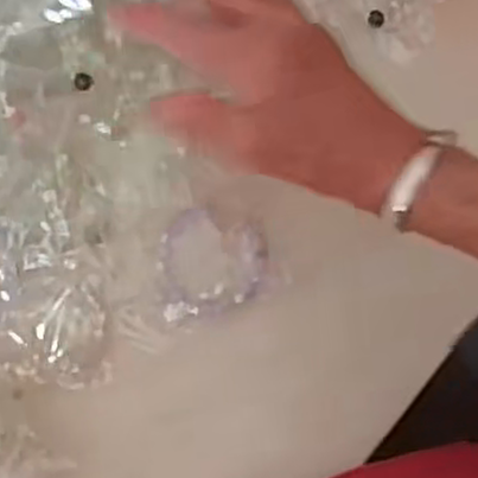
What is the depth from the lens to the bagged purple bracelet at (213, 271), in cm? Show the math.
Edge pixels: (206, 205), (206, 317)
Real size parallel to the image plane ≈ 6.3 cm
Size in pixels = 317 - 205 = 112 px
Focal length ≈ 880 px
Distance = focal length · real size / size in pixels = 880 · 6.3 / 112 = 49.5 cm
